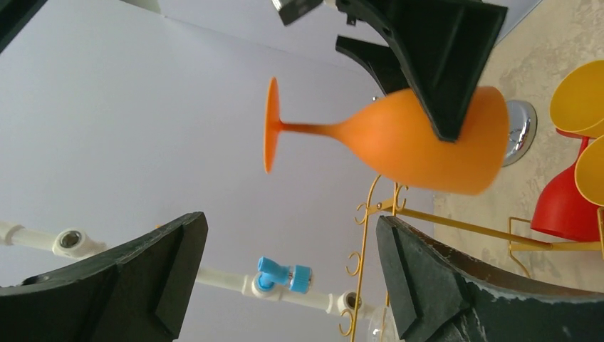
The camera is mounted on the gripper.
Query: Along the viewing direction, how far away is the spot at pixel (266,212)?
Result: Roughly 31in.
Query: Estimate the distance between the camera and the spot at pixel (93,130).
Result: It's 30in away.
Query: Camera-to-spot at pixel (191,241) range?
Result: I'd estimate 5in.
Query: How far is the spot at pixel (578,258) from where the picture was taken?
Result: Estimated at 18in.
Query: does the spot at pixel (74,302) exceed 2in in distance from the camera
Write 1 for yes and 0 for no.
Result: 1
